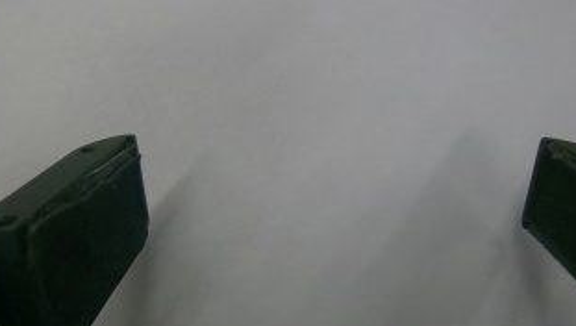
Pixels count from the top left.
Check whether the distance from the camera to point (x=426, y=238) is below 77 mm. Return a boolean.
False
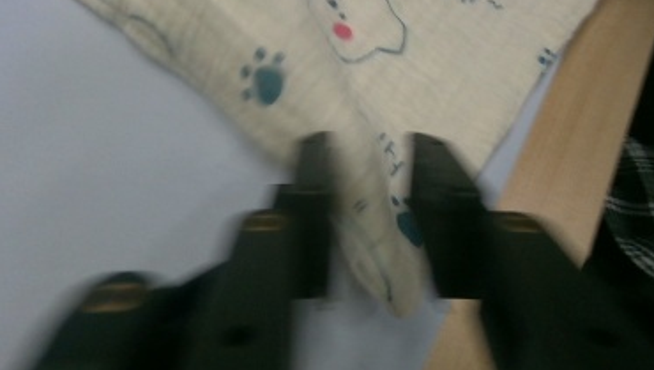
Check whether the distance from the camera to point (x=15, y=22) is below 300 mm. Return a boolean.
True
